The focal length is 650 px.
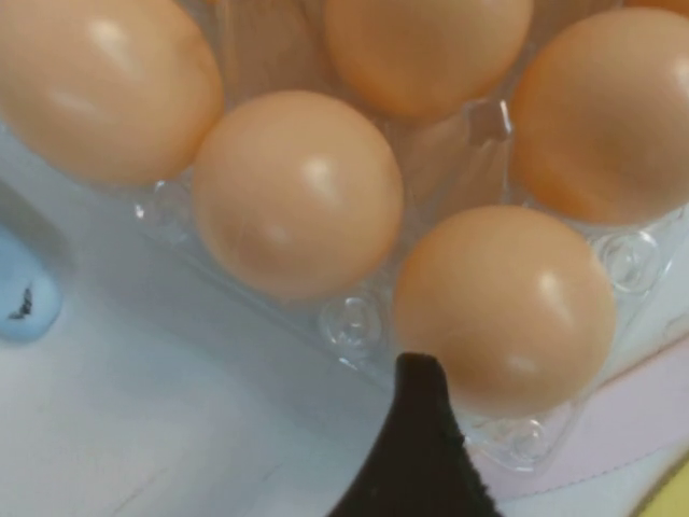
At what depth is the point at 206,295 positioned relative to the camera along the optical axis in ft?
0.609

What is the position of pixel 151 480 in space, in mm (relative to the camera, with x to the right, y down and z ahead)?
(-55, 61, 185)

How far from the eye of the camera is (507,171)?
0.464 ft

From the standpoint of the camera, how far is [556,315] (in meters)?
0.119

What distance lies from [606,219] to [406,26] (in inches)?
2.24

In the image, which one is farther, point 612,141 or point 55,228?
point 55,228

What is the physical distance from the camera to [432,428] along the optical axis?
3.35 inches

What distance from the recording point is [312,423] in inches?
7.21

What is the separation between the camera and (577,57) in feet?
0.415

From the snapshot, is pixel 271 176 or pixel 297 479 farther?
pixel 297 479

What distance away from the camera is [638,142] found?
0.403 ft

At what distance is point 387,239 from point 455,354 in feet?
0.093

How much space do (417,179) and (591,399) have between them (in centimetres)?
7.9

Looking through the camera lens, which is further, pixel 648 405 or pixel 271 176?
pixel 648 405

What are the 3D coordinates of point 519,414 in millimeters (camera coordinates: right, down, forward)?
(34, 29, 129)

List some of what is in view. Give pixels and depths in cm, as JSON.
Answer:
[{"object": "corner egg", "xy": [504, 307], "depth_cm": 11.9}]

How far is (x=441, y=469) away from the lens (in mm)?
74

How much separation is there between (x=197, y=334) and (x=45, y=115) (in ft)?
0.249
